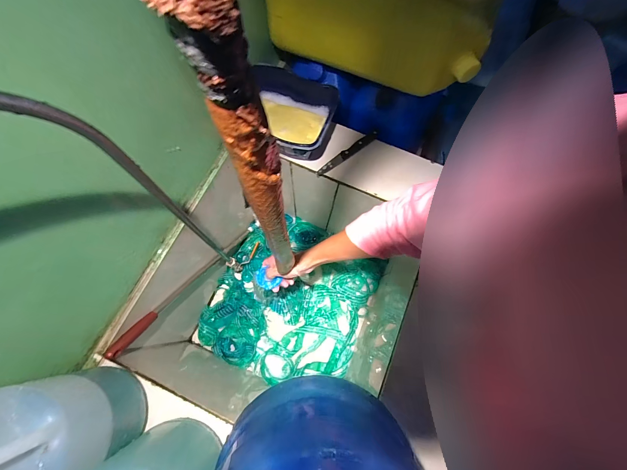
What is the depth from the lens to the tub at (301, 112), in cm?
58.1
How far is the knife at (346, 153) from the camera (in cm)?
60.7
